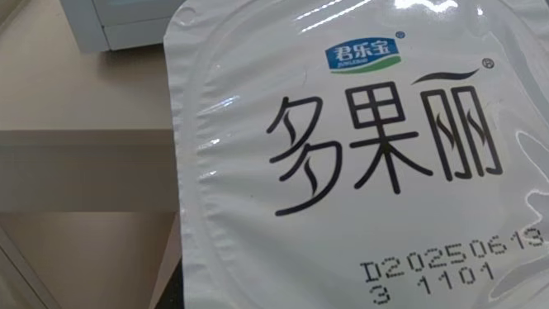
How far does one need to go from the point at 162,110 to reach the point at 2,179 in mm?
148

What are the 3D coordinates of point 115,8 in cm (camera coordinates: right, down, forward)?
(-11.5, -10.7, 40.6)

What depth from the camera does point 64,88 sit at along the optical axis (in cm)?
42.4

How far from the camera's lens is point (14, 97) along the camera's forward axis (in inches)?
16.66

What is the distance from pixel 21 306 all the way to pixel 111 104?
1.541 ft

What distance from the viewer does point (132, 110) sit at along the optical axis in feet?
1.304

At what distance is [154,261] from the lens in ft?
2.848

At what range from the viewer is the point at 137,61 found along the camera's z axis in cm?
43.8

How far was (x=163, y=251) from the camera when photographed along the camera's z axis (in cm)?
90.1

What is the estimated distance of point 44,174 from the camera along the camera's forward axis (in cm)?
43.0

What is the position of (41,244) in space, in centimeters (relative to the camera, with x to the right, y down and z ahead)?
(-23.4, 9.1, 57.0)

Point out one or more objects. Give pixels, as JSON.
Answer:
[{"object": "cup", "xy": [395, 158]}]

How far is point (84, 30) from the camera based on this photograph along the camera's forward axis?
1.348ft
